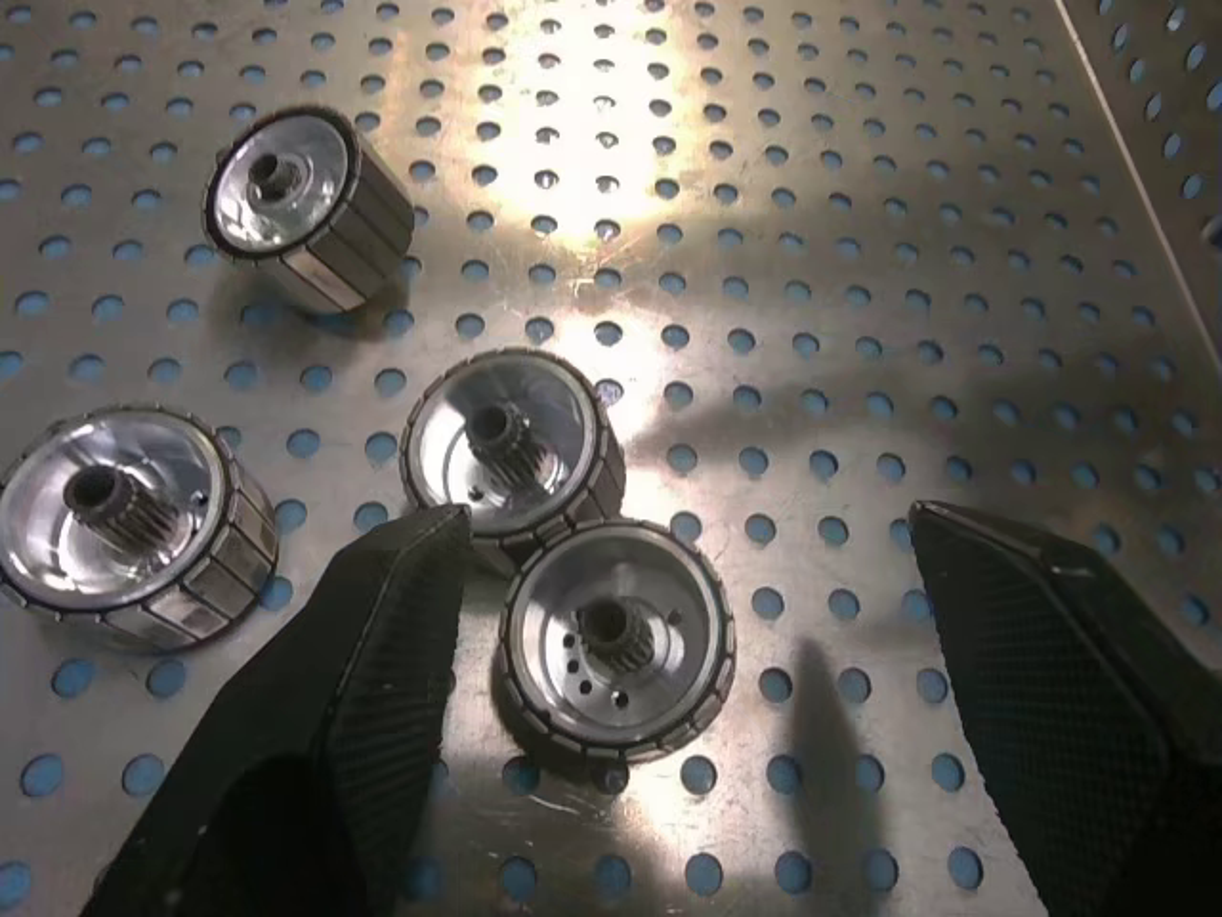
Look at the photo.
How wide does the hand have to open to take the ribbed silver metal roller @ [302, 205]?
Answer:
Roughly 1.6in
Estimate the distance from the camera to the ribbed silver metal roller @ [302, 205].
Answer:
Roughly 5.5in
